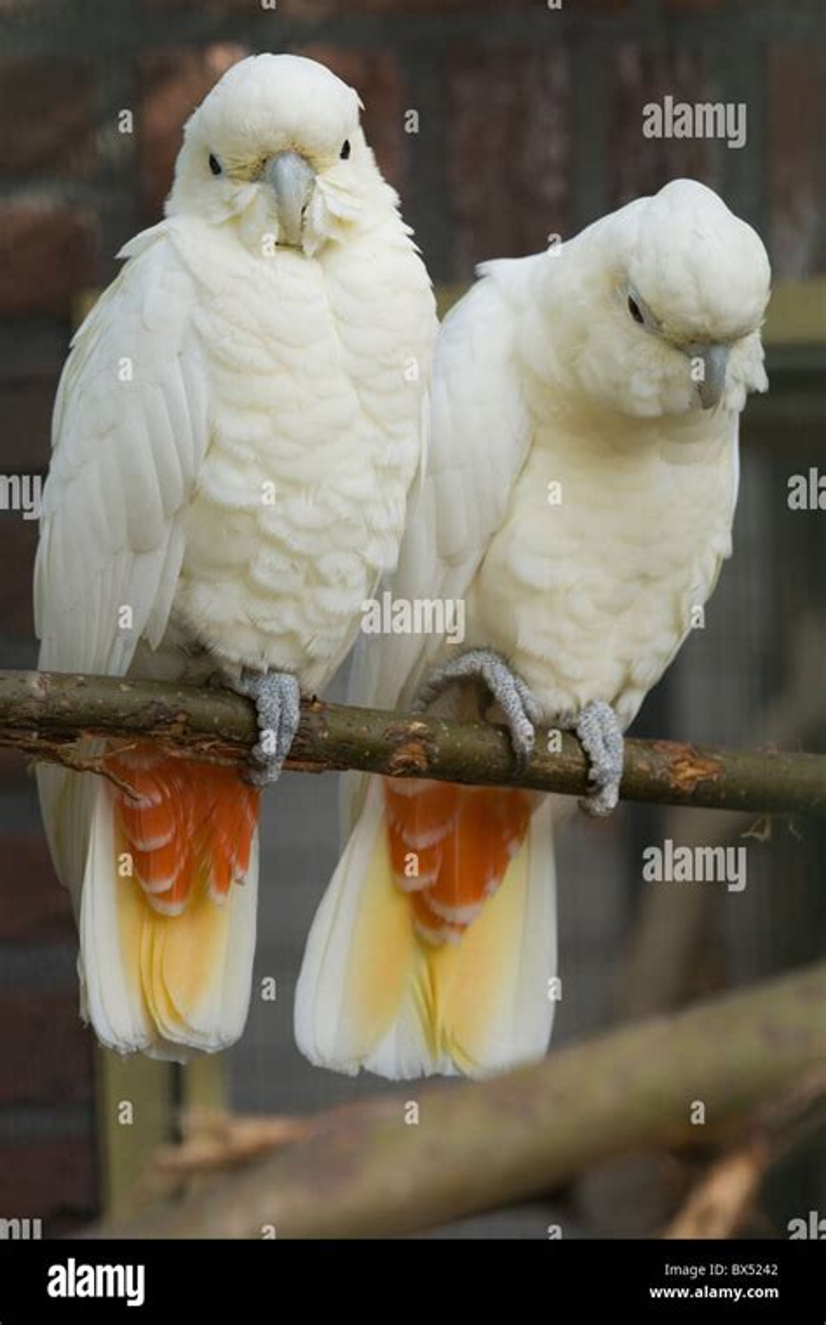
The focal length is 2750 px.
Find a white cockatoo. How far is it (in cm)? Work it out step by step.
Location: (223, 516)
Endpoints: (126, 1046), (307, 63)
Size in pixels = √((307 − 126)² + (1046 − 63)²) = 1000 px
Real size ≈ 29.0 cm
Distance from the camera = focal length × real size / size in pixels = 2750 × 29.0 / 1000 = 79.8 cm
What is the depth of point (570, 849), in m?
0.933
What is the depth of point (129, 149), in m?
0.886
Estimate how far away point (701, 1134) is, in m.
0.878
